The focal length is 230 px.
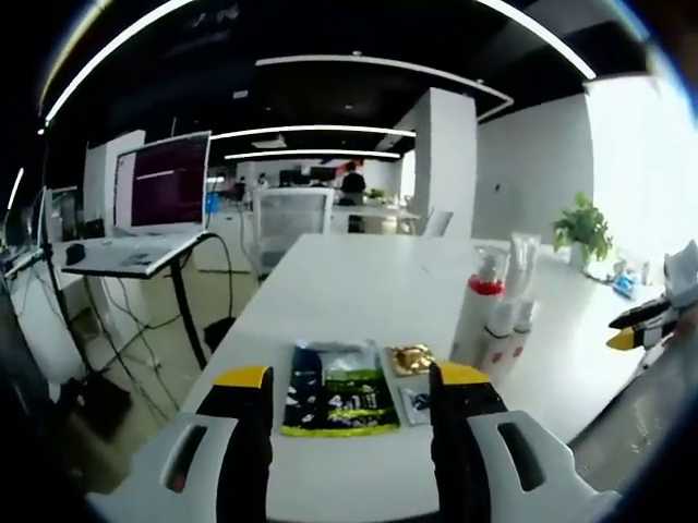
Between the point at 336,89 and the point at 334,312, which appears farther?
the point at 336,89

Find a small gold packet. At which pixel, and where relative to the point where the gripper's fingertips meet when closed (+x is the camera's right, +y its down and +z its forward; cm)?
(413, 359), offset (8.7, 8.5, 17.0)

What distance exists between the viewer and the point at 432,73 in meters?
2.148

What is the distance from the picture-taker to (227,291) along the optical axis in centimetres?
211.2

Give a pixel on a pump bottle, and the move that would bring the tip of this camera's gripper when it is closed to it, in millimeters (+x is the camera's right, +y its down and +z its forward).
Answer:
[480,311], offset (146, 5, 105)

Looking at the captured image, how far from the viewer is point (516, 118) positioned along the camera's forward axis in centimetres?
233.4

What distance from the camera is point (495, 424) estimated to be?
0.166ft

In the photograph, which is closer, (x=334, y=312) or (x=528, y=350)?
(x=528, y=350)

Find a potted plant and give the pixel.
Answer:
(582, 231)

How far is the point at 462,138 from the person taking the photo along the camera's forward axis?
8.604 ft

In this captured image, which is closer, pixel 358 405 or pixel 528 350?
pixel 358 405

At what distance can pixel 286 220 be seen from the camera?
1241mm

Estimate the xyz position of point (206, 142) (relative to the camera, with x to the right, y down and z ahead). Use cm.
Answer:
(-34.3, -28.0, 40.9)

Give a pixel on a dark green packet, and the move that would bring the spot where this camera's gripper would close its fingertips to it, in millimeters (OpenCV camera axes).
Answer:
[338,400], offset (-14, 104, 100)

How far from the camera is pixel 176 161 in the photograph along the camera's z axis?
0.399 m

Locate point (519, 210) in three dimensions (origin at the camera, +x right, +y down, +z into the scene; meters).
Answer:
(2.329, -0.709, 2.572)

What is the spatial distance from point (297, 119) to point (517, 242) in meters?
5.055

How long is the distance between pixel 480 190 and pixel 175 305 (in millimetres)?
4566

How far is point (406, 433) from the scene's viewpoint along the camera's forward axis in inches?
7.11

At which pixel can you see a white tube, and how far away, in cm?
(520, 267), 22.4 cm

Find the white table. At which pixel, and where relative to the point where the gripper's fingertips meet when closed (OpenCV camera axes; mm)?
(360,283), offset (20, 4, 437)

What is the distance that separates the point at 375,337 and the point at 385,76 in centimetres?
361.9

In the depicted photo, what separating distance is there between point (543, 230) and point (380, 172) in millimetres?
3716
